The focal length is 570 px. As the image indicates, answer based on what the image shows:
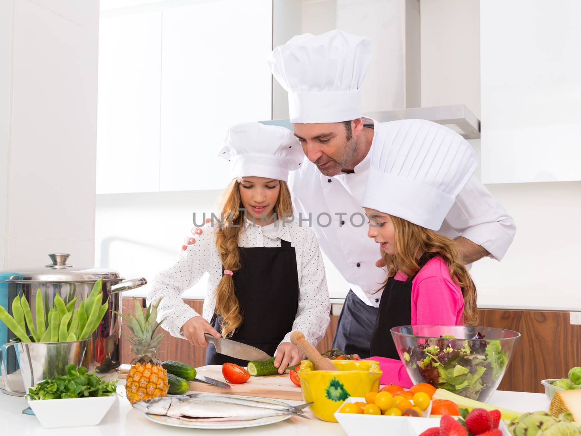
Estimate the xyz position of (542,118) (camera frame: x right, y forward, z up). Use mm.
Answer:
(1022, 2341, 403)

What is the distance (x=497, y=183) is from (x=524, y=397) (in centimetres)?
159

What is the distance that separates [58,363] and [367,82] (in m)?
2.06

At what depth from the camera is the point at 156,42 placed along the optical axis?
2990 mm

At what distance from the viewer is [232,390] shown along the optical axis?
102 cm

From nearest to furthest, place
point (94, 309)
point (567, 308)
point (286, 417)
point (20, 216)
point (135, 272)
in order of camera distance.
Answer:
point (286, 417)
point (94, 309)
point (20, 216)
point (567, 308)
point (135, 272)

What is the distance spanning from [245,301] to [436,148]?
670 mm

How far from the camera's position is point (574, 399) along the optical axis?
68 cm

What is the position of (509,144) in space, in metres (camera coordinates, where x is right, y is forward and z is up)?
(0.91, 2.40, 0.31)

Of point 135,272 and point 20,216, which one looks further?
point 135,272

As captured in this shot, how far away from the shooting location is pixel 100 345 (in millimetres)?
1000

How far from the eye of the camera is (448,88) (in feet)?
9.19

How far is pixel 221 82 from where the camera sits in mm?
2864

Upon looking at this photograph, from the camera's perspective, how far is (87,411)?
2.57ft

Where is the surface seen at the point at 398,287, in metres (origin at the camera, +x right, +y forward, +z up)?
(0.24, 1.27, -0.15)

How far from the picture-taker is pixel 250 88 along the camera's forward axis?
2807mm

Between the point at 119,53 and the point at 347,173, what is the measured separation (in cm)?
186

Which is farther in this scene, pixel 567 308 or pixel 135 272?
pixel 135 272

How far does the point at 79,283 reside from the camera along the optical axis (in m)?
1.02

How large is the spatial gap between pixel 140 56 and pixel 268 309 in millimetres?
1947

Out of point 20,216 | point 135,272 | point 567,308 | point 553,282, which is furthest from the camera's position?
point 135,272

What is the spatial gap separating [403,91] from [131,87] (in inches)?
56.4

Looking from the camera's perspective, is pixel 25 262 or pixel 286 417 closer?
pixel 286 417
